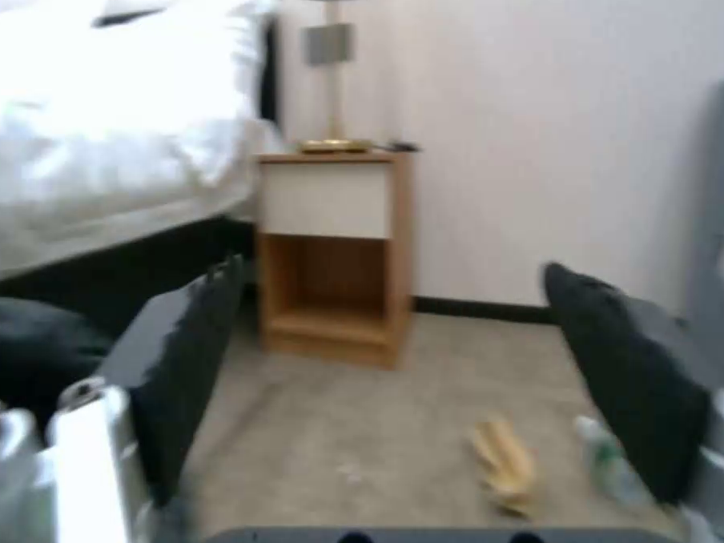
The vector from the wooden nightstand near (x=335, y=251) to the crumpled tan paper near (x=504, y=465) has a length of 84.5 centimeters.
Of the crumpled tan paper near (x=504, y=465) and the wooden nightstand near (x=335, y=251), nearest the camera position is the crumpled tan paper.
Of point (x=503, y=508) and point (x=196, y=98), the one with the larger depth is point (x=196, y=98).
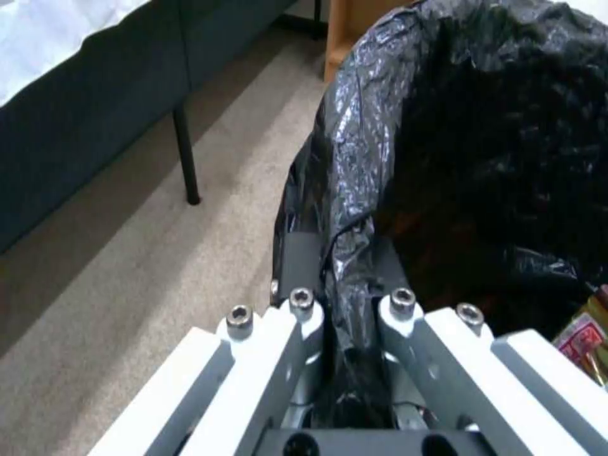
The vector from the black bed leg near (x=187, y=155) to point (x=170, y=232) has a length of 12.1 centimeters.
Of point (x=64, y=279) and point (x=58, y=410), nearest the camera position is point (x=58, y=410).
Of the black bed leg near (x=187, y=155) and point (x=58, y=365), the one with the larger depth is the black bed leg near (x=187, y=155).
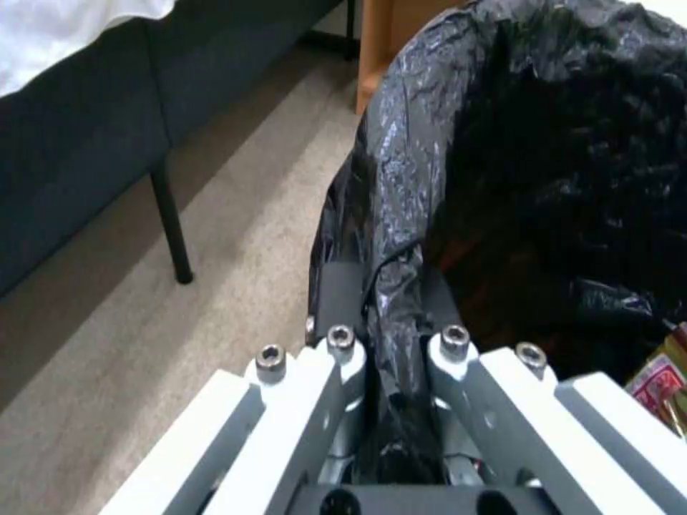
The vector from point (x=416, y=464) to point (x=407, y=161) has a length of 6.7 centimeters.
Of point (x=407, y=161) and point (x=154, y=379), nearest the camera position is point (x=407, y=161).
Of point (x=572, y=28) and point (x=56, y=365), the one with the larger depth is point (x=56, y=365).
